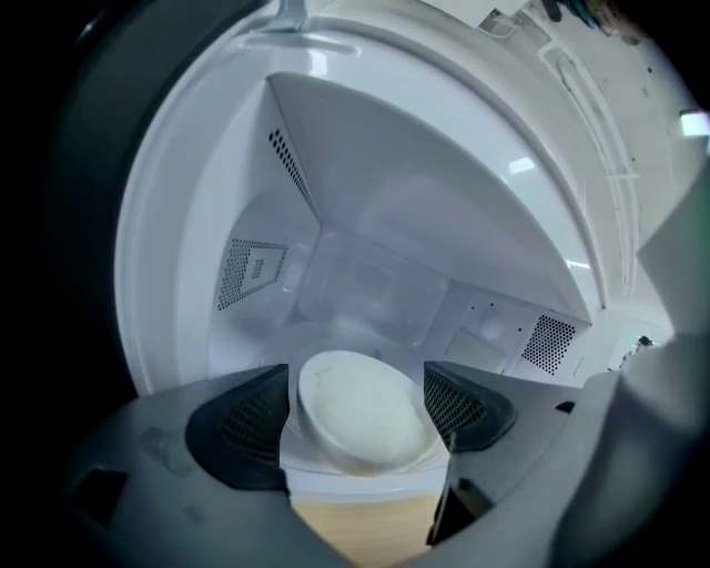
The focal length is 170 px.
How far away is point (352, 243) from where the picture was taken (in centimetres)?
28.5

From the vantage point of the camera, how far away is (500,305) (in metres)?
0.194

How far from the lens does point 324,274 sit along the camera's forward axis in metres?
0.291

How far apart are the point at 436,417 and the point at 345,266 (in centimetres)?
25.3

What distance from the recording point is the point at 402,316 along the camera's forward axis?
12.48 inches

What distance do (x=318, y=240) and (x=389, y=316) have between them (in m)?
0.193

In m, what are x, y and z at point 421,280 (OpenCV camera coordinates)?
(0.121, -0.005, 0.306)

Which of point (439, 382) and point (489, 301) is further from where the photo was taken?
point (489, 301)

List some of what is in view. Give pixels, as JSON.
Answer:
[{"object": "white bowl", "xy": [361, 409]}]

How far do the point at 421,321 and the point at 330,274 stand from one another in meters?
0.201

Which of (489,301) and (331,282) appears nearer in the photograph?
(489,301)

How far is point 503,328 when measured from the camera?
0.587ft

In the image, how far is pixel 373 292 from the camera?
305mm

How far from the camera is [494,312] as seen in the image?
0.201 meters

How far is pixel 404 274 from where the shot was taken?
302mm

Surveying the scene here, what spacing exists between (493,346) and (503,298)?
0.069 m

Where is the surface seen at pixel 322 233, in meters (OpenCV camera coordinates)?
(-0.060, -0.084, 0.277)

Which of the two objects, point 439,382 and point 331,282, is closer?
point 439,382
